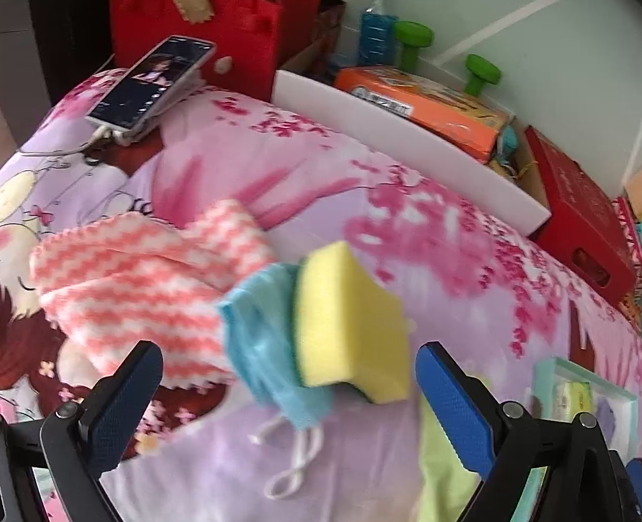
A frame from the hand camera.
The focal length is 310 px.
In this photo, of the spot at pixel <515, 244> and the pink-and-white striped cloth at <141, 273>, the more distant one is the spot at pixel <515, 244>.
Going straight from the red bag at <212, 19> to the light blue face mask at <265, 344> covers 40.4 cm.
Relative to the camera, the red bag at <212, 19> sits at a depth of 30.1 cm.
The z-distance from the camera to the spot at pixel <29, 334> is 14.7 cm.
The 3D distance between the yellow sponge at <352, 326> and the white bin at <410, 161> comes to 28.5 cm.
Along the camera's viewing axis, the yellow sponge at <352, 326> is 14.3 cm out.
